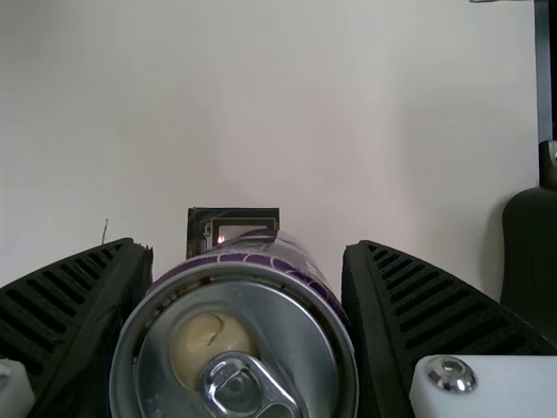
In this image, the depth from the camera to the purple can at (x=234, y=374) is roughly 9 cm.
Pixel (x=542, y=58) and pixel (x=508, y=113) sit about 4 cm from each other.
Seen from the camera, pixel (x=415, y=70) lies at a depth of 27 cm.
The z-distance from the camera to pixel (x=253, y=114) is 27 cm.
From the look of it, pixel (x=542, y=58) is 27 cm from the camera.
